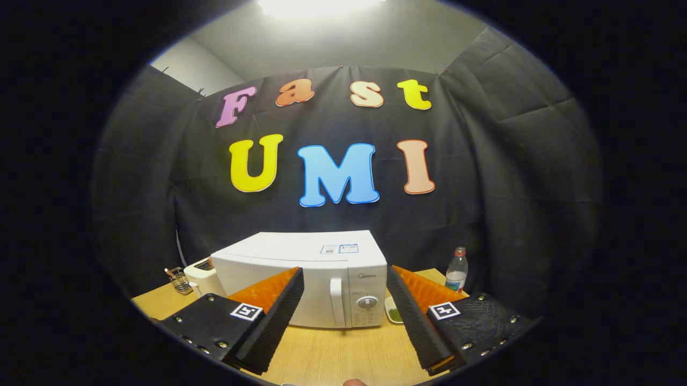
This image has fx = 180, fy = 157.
### Not the pixel distance, the real one: how far is the spot at pixel column 388, row 74 from the spot at pixel column 396, row 187? I need it in millimeters. Leave out the unit.
823

### At what distance from the camera does the spot at pixel column 213, row 214 appear? I need it in millimeters. Leave out the unit.
725

### As seen in the photo, which lies farther from the camera: the spot at pixel column 331, row 302 or the spot at pixel column 318, row 110?
spot at pixel column 318, row 110

### The spot at pixel column 388, row 74 vs the spot at pixel column 473, row 146, which is nearer the lens?
spot at pixel column 473, row 146

